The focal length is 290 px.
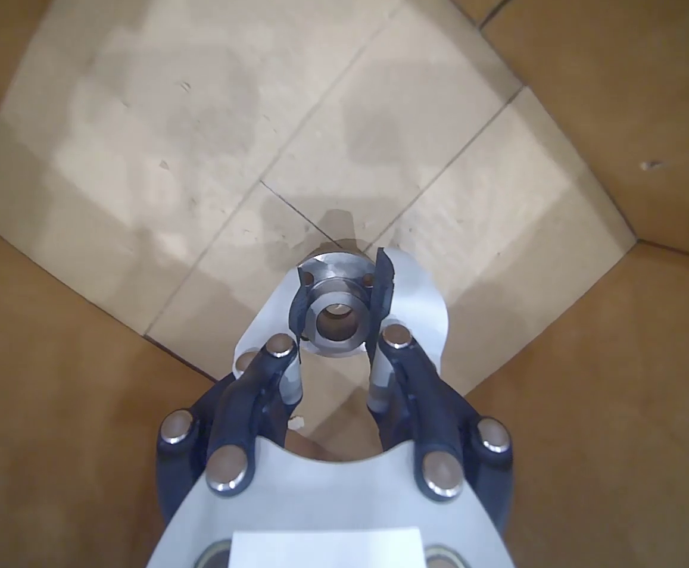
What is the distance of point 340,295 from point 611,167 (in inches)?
5.21

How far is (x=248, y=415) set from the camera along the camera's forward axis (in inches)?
2.70

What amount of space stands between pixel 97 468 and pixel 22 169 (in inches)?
5.47

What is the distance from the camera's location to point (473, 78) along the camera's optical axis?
11.6 cm

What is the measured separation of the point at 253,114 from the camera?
11.9cm

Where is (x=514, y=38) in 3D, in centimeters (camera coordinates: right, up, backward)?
(6.5, 9.3, -10.0)

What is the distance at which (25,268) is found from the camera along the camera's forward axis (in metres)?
0.132

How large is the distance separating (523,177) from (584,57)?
2.08 inches

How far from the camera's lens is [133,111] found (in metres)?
0.116

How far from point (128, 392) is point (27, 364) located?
0.132 feet

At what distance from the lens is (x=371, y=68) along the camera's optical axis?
114mm

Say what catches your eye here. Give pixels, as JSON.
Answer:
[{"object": "round steel flange", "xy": [334, 321]}]

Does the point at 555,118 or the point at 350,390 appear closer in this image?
the point at 555,118

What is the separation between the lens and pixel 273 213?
0.441ft

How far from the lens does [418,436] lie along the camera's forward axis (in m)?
0.065

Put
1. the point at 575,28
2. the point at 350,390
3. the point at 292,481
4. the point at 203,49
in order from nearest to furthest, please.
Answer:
the point at 292,481 < the point at 575,28 < the point at 203,49 < the point at 350,390

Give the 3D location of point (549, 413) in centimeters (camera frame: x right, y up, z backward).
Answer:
(9.8, -6.2, -13.4)

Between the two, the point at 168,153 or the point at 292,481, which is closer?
the point at 292,481
